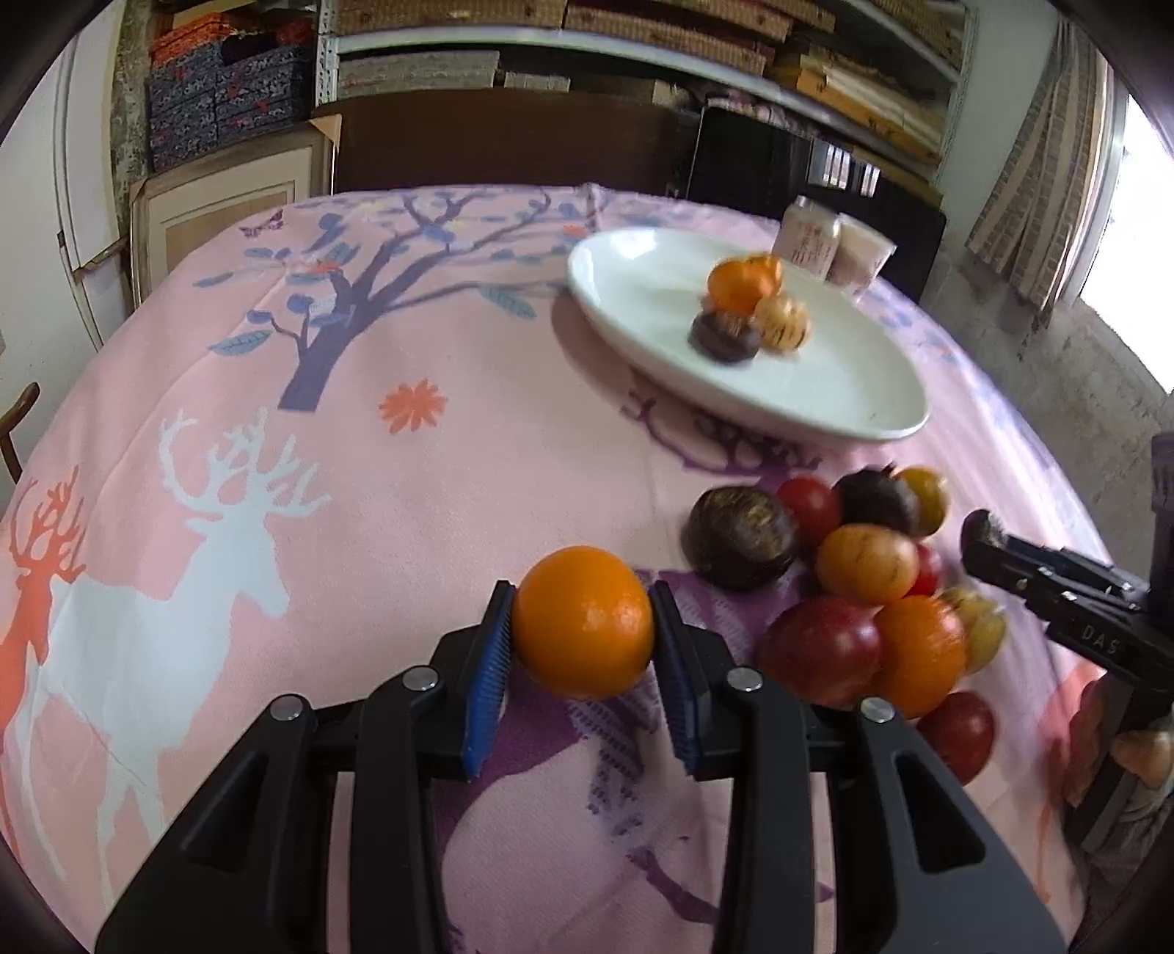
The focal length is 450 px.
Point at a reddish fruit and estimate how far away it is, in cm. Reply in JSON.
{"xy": [821, 647], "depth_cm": 11.5}
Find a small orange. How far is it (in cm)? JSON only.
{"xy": [580, 624], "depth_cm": 9.7}
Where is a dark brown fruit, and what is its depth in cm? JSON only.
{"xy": [739, 538], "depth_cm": 14.9}
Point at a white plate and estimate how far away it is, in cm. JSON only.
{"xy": [850, 385], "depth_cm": 27.1}
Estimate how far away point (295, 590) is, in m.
0.132
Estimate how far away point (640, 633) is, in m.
0.101
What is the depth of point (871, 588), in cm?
13.5
